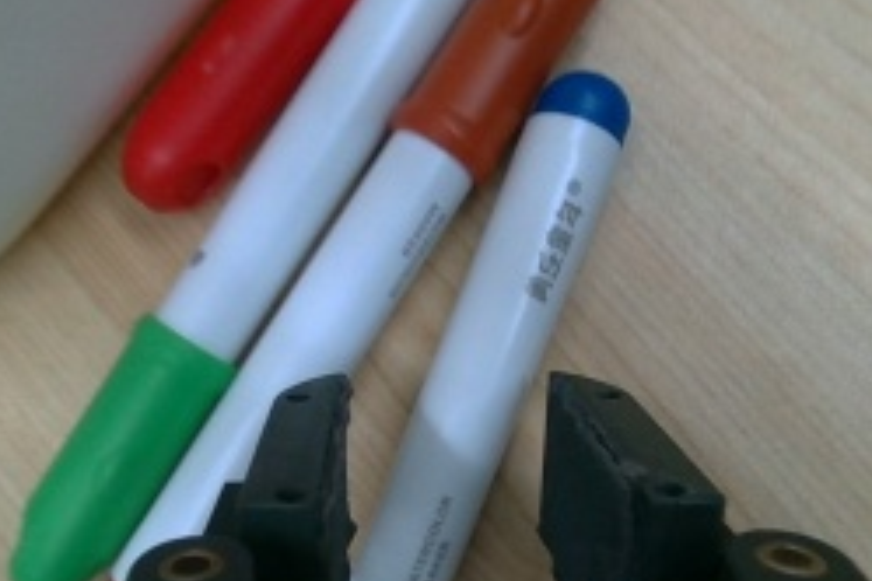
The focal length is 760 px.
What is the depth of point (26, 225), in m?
0.124
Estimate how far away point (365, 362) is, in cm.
12.5
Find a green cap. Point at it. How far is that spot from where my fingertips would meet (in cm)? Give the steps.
Where the fingertips would meet: at (444, 426), depth ≈ 11.2 cm
Green cap: at (166, 383), depth ≈ 11.3 cm
Forward = object depth − fingertip depth = 11.3 − 11.2 = 0.1 cm
Right of the fingertips ≈ -4.1 cm
Down from the fingertips ≈ -0.6 cm
Total distance = √(forward² + right² + down²) = √(0.1² + (-4.1)² + (-0.6)²) = 4.1 cm
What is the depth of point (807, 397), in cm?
11.6
